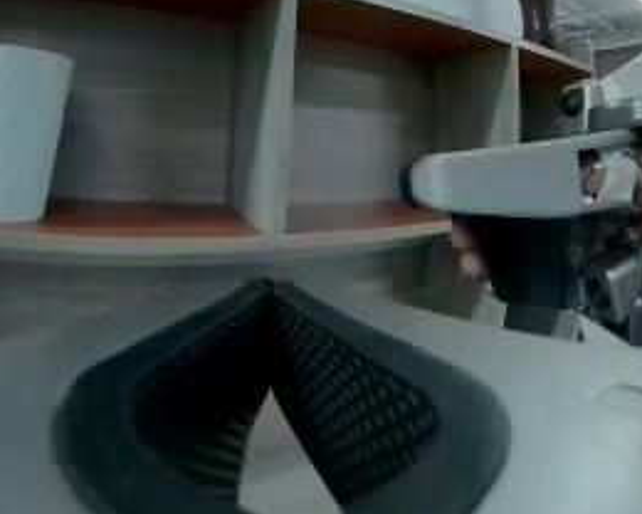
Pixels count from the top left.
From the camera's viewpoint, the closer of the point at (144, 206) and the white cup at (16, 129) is the white cup at (16, 129).
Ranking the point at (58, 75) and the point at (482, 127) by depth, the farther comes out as the point at (482, 127).
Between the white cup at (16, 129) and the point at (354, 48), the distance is 38.3 centimetres.
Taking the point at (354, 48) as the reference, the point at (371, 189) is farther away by 7.5 centimetres.
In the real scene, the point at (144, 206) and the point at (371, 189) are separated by 28.3 centimetres, point to point.
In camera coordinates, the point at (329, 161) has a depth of 44.5 centimetres.
